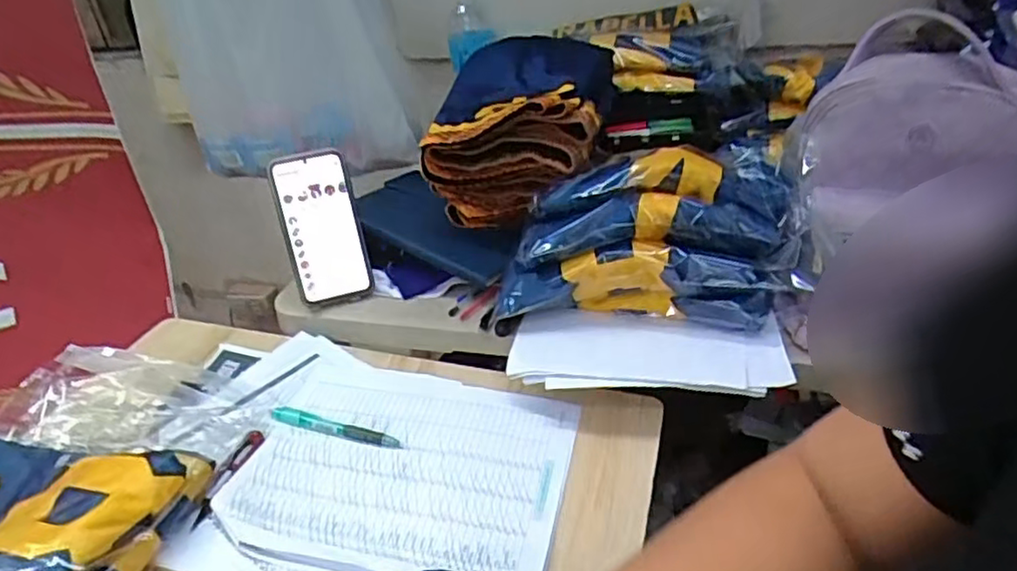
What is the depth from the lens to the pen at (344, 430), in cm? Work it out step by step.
Edge pixels: (271, 411), (401, 444)
Actual span across the line of sight ≈ 12.7 cm
Span in pixels = √((401 − 271)² + (444 − 411)²) = 134 px
Focal length ≈ 660 px
Depth = focal length × actual span / span in pixels = 660 × 12.7 / 134 = 62.6 cm
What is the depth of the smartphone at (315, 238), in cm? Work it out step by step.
Edge pixels: (302, 153), (339, 303)
Actual span across the line of sight ≈ 17.1 cm
Span in pixels = √((339 − 302)² + (303 − 153)²) = 154 px
Depth = focal length × actual span / span in pixels = 660 × 17.1 / 154 = 73.3 cm
